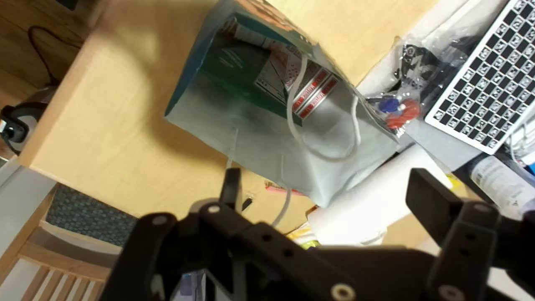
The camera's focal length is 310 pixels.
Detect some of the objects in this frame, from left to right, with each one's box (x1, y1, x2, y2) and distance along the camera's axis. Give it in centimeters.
1. wooden chair: [0, 189, 117, 301]; 107.5 cm
2. black electronic device: [0, 86, 57, 155]; 107.1 cm
3. white paper roll: [308, 145, 452, 245]; 63.5 cm
4. clear plastic bag: [366, 30, 481, 138]; 51.0 cm

